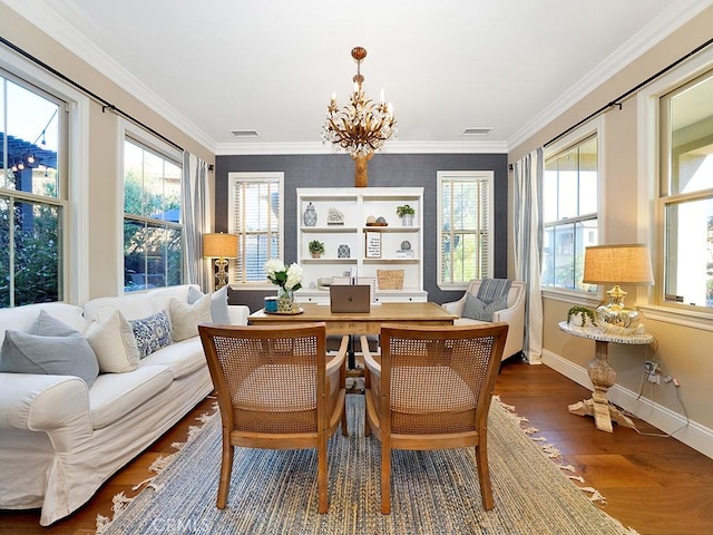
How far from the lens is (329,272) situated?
15.6 feet

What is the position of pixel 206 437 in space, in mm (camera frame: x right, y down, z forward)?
(-991, 1123, 2219)

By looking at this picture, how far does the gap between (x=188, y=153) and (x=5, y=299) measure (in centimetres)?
241

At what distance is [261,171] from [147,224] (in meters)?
1.75

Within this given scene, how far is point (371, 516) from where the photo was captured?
1.52 m

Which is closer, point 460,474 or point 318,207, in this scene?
point 460,474

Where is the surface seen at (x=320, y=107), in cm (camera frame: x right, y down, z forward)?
(-38, -169, 354)

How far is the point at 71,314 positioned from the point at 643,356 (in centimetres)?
407

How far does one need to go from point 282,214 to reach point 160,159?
5.07 feet

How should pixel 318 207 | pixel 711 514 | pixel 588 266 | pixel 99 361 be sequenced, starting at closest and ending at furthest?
pixel 711 514
pixel 99 361
pixel 588 266
pixel 318 207

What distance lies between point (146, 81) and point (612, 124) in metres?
4.10

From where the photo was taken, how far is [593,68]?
286 centimetres

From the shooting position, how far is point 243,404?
1519mm

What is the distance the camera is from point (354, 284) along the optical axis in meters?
2.71

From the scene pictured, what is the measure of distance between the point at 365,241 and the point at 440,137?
1.67 m

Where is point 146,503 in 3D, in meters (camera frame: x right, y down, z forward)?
(-1.00, 1.12, 1.60)

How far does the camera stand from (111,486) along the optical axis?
1.73 meters

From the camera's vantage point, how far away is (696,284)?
7.20 ft

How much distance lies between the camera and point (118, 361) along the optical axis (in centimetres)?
209

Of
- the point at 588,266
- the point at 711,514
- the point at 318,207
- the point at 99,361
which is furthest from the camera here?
the point at 318,207

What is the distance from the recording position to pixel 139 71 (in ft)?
9.51

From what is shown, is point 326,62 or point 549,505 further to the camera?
point 326,62

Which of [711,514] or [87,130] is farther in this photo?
[87,130]
